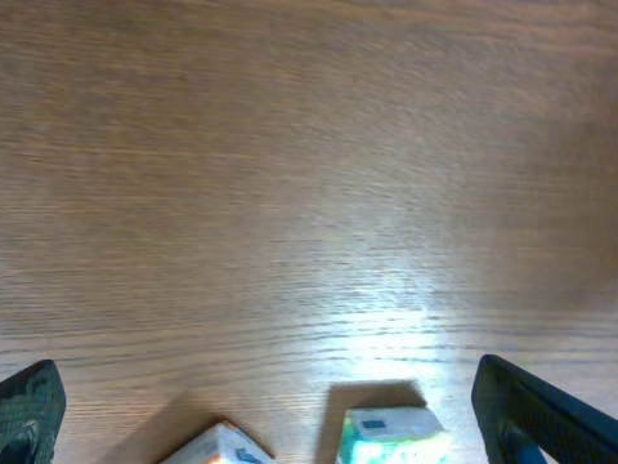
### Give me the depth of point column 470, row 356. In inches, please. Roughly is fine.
9 inches

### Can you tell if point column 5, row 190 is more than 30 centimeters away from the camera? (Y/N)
N

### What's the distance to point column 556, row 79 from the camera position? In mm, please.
185 millimeters

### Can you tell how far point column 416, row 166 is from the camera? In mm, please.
185 millimeters

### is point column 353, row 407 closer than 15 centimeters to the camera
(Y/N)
N

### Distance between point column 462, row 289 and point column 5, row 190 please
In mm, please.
210 millimeters

